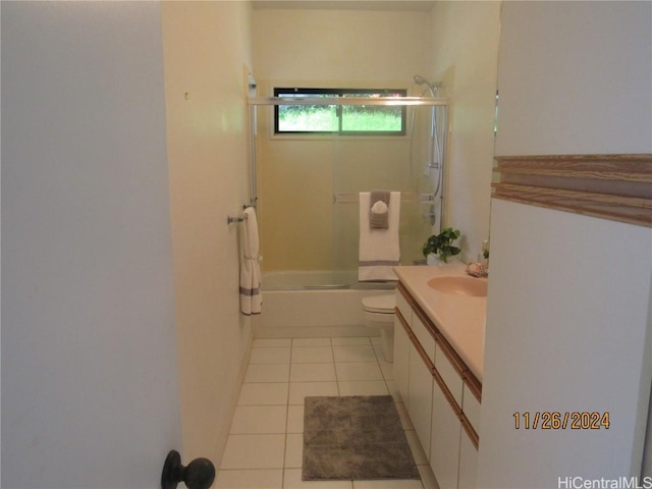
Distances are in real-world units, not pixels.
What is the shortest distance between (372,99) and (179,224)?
97.3 inches

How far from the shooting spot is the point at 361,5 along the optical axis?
13.0 ft

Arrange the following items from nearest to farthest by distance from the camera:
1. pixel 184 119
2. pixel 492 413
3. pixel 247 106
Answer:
pixel 492 413, pixel 184 119, pixel 247 106

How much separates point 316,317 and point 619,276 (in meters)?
3.33

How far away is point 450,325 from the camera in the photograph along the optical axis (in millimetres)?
1705

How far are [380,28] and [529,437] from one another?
400 cm

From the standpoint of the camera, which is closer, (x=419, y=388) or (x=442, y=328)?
(x=442, y=328)

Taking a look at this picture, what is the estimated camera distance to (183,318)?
1568 mm

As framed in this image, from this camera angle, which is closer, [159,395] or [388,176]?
[159,395]

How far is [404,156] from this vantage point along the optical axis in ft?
12.8

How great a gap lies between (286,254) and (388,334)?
1450 mm

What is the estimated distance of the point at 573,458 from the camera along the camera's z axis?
2.20 feet

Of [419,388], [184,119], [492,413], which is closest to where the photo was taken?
[492,413]

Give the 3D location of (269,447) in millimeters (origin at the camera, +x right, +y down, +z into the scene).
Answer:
(-287, 1032, 2318)

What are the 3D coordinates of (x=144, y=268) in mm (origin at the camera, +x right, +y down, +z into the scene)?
(-255, 34, 641)

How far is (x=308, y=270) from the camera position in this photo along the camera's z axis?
14.3 ft

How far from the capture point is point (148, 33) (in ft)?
2.18

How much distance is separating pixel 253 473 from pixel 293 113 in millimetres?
3072

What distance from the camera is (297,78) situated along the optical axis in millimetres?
4129

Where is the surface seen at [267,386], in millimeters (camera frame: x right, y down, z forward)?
(-381, 924, 2969)

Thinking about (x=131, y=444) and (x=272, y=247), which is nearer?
(x=131, y=444)

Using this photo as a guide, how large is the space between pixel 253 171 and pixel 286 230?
2.57 feet

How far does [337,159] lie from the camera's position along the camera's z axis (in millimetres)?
3797
